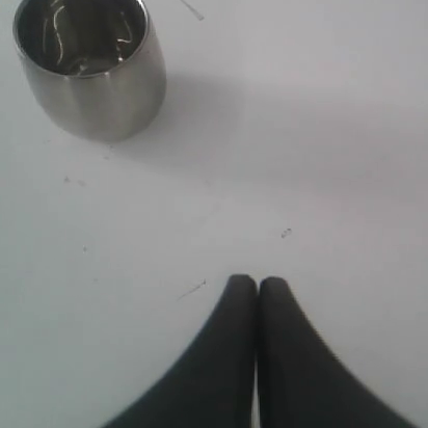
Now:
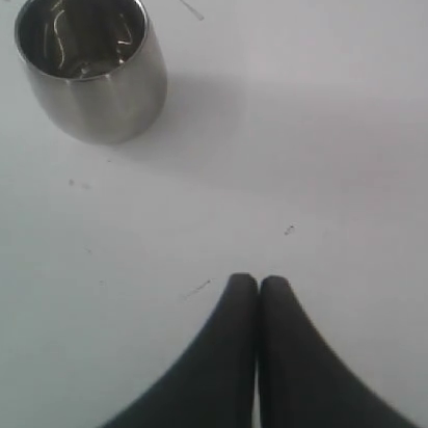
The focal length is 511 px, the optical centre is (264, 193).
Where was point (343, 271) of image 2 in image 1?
[339, 275]
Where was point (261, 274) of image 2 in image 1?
[259, 275]
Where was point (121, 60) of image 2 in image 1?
[120, 58]
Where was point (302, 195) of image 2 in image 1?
[300, 198]
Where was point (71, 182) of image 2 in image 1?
[67, 179]
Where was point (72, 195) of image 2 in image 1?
[67, 193]
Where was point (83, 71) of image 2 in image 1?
[82, 67]
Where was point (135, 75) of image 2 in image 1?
[134, 73]
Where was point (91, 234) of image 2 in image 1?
[87, 232]
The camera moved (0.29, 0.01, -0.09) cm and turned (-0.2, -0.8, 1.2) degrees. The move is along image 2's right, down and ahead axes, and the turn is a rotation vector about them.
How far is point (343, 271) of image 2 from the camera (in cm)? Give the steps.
In image 1: (339, 275)
Lens distortion: small
With the camera's turn undone = (339, 275) rotated by (0.2, 0.8, -1.2) degrees = (348, 272)
Parallax in x = 348 − 343 = 5 px, too small to triangulate
Estimated depth ≈ 31.4 cm
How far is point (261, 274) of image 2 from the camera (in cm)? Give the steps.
In image 1: (259, 275)
Lens distortion: small
With the camera's turn undone = (259, 275) rotated by (0.2, 0.8, -1.2) degrees = (268, 273)
Parallax in x = 268 − 261 = 7 px, too small to triangulate
Estimated depth ≈ 31.1 cm
